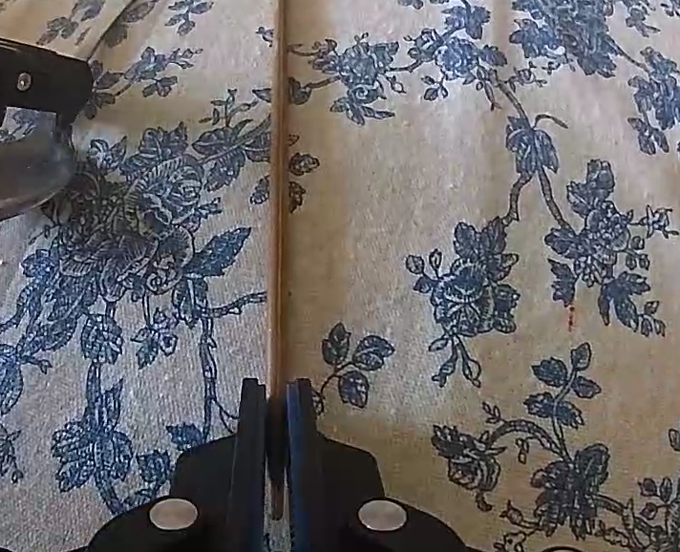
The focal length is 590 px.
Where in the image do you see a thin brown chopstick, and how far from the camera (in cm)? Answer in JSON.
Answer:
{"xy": [278, 144], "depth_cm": 16.9}

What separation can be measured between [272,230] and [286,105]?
0.05 m

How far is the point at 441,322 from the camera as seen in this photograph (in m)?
0.14

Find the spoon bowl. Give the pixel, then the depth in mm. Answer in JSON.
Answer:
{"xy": [1, 188], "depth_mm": 141}

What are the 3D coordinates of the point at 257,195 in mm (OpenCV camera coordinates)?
(-23, -22, 161)

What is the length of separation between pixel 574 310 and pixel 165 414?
10.6 centimetres

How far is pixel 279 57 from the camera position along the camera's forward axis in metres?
0.19

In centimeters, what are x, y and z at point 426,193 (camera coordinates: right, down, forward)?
(2.5, -2.3, 16.5)

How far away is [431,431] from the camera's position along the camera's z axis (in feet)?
0.42

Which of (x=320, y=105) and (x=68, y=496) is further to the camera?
(x=320, y=105)

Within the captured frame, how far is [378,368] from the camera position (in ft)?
0.45

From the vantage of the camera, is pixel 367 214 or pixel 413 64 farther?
pixel 413 64

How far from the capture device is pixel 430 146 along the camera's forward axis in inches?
6.85

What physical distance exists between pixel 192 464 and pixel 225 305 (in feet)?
0.18

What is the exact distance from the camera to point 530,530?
11.8cm

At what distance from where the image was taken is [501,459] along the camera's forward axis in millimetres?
126

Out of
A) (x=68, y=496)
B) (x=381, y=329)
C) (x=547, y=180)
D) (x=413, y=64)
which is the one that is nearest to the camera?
(x=68, y=496)

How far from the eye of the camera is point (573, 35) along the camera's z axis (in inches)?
8.32

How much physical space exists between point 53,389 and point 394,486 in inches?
3.27
